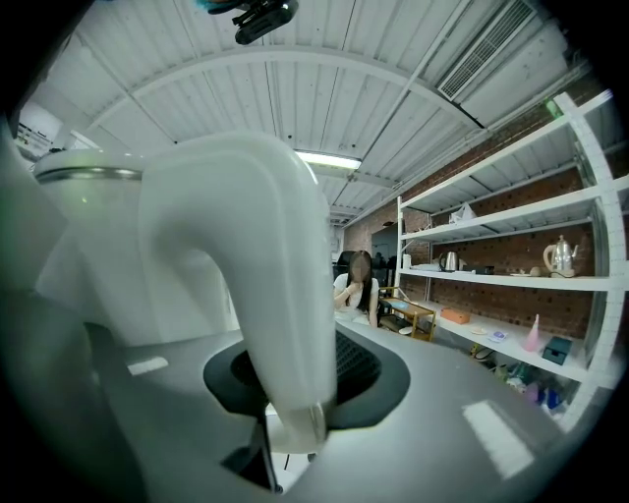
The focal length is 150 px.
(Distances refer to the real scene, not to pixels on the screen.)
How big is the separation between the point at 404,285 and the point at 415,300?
347 mm

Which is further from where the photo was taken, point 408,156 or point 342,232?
point 342,232

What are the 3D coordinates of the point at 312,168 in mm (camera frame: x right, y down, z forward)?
(-20, -1491, 2583)

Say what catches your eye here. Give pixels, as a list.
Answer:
- handle (259, 264)

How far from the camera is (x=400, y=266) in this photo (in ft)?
5.481

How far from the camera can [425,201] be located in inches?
56.53

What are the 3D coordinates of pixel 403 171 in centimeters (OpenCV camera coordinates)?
(169.2, -144.3, 236.1)

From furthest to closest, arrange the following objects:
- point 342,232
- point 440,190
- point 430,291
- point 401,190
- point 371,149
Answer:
point 342,232 > point 401,190 > point 371,149 > point 430,291 > point 440,190

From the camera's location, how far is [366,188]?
324.8cm

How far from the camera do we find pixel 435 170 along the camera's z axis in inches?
65.62

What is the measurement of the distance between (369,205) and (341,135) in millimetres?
2562

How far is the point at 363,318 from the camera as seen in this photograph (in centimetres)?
117.9

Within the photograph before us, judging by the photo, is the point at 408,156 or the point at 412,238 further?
the point at 408,156

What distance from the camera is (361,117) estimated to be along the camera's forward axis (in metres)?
1.437

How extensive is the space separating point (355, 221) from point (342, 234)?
74.4cm

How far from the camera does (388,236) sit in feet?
7.643

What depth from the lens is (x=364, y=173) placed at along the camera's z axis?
8.776 feet

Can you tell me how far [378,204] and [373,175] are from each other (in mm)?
767
